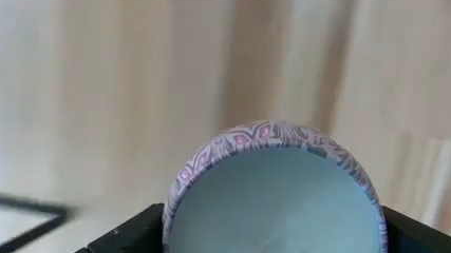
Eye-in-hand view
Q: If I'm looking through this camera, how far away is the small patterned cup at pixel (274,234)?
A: 9.5cm
